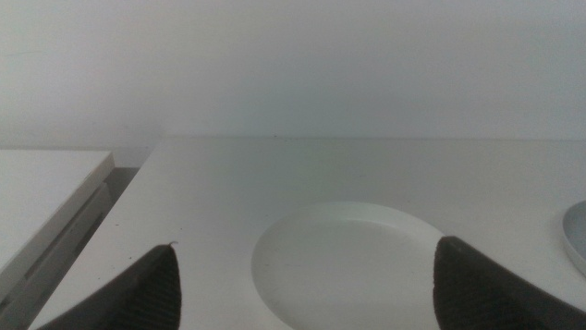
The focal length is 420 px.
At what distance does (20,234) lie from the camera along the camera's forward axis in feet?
1.377

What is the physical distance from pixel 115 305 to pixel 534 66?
65.5 centimetres

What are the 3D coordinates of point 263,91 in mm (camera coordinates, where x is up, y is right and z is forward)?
(108, -43, 618)

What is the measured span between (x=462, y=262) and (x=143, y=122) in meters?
0.614

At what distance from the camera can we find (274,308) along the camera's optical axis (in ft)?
1.096

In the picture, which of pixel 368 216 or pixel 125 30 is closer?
pixel 368 216

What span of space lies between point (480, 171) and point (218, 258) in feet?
1.180

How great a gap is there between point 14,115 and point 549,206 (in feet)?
2.434

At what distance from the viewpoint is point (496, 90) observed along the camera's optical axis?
1.999ft

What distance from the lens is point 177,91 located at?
619 millimetres

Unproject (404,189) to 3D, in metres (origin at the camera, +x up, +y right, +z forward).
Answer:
(-0.029, 0.136, 0.508)

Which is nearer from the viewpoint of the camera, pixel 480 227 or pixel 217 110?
pixel 480 227

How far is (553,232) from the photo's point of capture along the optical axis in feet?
1.391

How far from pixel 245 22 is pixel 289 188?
239mm

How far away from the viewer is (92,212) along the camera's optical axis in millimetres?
532

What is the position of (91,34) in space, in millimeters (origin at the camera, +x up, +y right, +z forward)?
(180, -277, 583)

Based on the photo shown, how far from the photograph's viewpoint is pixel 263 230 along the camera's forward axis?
0.428 m

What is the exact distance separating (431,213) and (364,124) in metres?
0.218

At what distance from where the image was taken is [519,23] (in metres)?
0.565

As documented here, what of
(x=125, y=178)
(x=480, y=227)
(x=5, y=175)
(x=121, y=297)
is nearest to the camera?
(x=121, y=297)

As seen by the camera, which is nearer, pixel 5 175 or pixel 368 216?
pixel 368 216

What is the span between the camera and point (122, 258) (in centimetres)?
38.9

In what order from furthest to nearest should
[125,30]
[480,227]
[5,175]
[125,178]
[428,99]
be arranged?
[125,178]
[428,99]
[125,30]
[5,175]
[480,227]
